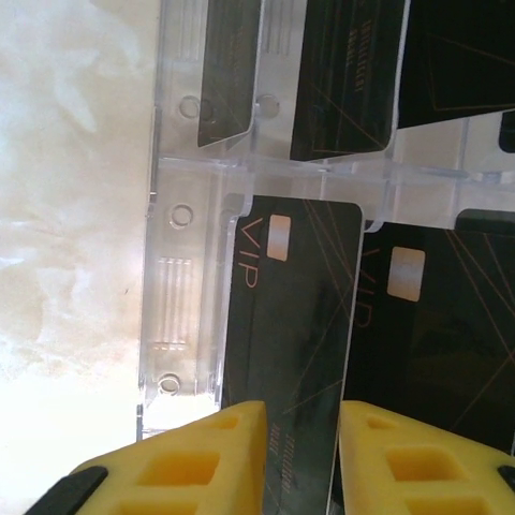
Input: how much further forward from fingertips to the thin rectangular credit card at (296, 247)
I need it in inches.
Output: 0.9
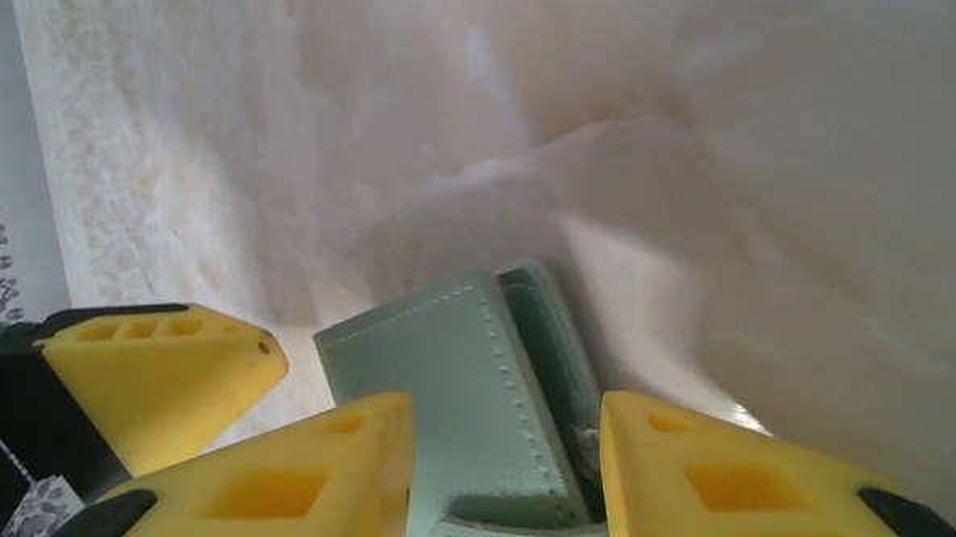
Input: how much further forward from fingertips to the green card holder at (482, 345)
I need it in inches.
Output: 0.7
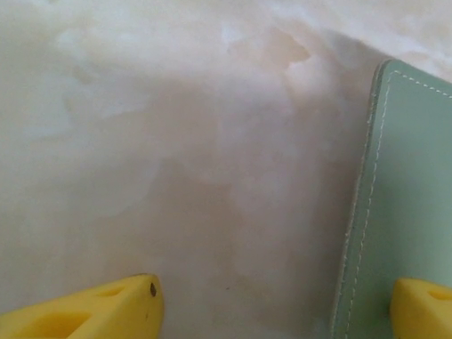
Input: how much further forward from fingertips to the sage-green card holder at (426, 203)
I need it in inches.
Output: 0.6
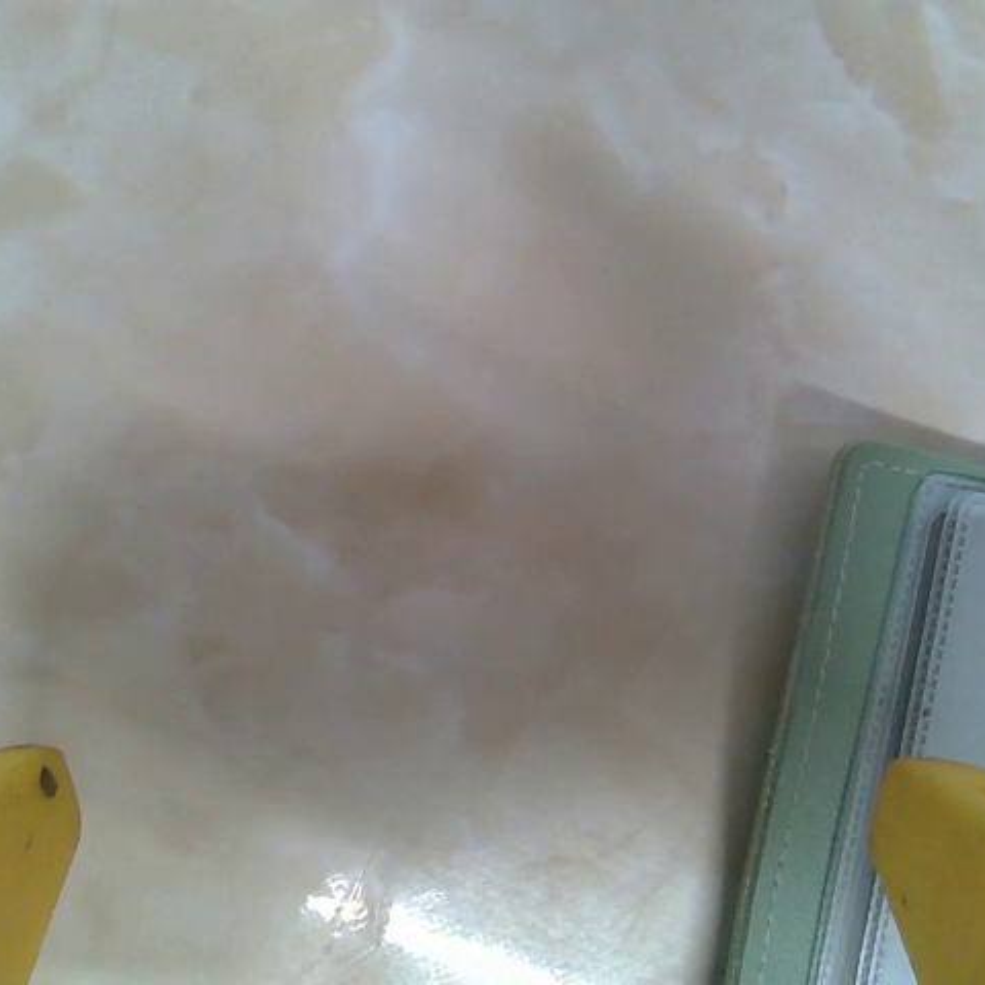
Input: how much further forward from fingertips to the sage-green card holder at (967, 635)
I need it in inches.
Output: 1.2
